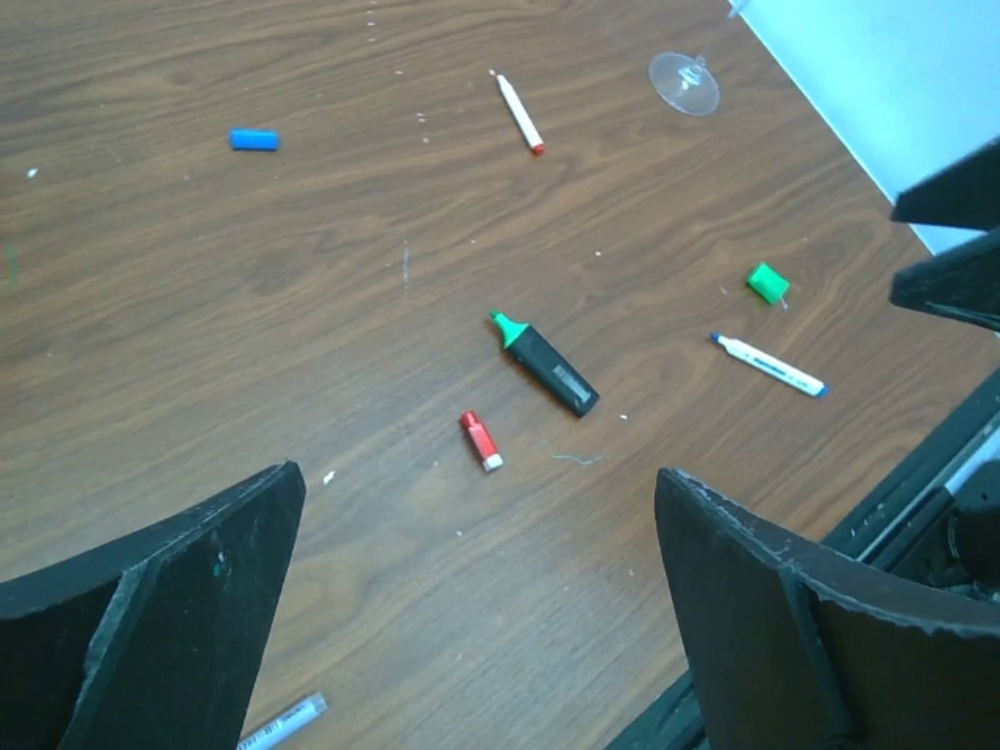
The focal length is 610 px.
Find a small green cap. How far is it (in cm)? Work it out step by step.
Location: (766, 280)
Edge pixels: (753, 270), (783, 295)
Span in pixels = √((783 - 753)² + (295 - 270)²) = 39 px
True span ≈ 3.4 cm
Distance from the camera = focal length · true span / span in pixels = 610 · 3.4 / 39 = 53.2 cm
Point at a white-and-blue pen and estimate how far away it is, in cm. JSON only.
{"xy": [755, 358], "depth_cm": 50.5}
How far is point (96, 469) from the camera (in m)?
0.337
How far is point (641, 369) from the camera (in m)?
0.474
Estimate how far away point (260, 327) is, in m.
0.394
